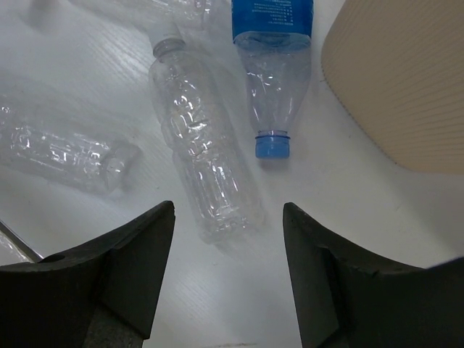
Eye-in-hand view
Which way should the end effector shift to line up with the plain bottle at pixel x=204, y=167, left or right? Left.
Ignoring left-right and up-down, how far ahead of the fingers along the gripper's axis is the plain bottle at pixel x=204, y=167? Roughly 107 mm.
